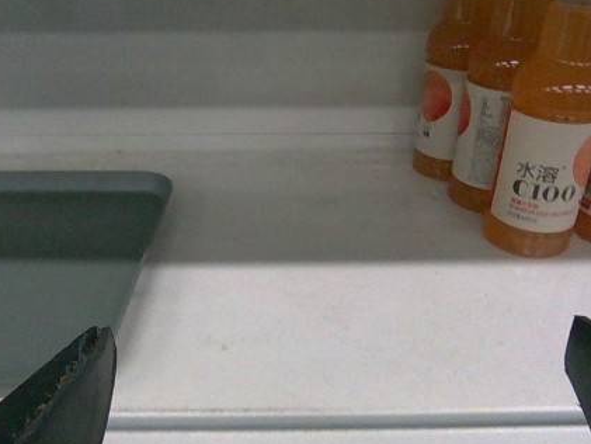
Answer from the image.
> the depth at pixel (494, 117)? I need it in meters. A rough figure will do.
0.43
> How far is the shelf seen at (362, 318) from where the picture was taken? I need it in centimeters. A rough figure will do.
35
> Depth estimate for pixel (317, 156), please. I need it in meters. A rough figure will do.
0.57
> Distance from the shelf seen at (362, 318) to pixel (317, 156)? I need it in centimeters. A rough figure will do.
25
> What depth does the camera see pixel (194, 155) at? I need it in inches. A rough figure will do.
23
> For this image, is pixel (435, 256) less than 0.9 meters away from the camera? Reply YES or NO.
YES.
